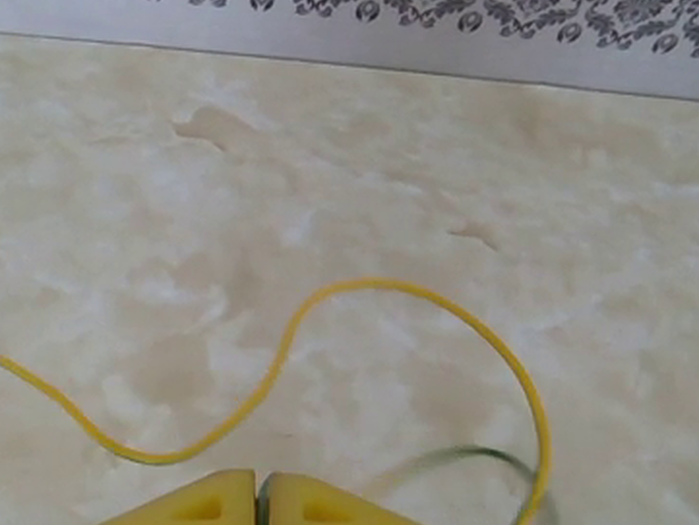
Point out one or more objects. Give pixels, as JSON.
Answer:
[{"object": "yellow cable", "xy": [364, 285]}]

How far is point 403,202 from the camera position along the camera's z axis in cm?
42.1

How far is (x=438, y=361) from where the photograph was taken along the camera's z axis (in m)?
0.379

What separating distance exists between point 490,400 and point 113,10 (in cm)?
28.8

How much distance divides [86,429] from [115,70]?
8.17 inches

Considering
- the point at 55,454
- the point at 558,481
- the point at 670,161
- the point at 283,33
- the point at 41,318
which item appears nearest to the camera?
the point at 55,454

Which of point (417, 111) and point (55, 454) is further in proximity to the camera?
point (417, 111)

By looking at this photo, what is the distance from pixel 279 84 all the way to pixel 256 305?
0.144m

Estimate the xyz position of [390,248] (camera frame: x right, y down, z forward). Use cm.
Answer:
(2.0, -0.7, 40.4)

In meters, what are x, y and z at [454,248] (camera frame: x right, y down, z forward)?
(0.054, -0.007, 0.413)

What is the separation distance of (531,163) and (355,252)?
0.418ft

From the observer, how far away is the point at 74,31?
16.54 inches

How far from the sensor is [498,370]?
1.260 feet

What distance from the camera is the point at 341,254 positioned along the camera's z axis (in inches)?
15.58

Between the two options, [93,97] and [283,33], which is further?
[283,33]

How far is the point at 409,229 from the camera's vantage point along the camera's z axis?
0.413 meters

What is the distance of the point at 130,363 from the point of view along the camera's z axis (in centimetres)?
34.2

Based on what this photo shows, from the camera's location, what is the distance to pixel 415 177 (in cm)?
43.1
